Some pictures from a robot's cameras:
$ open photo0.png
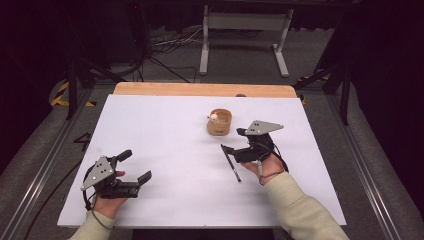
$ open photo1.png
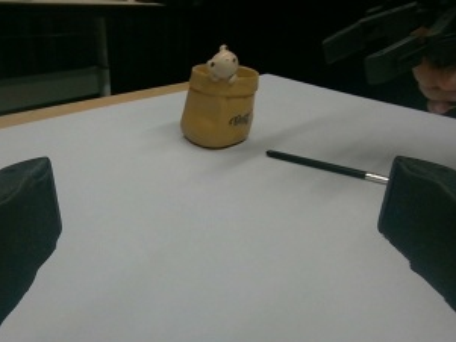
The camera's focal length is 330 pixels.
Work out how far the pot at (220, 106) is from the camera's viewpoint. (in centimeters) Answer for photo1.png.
34.6
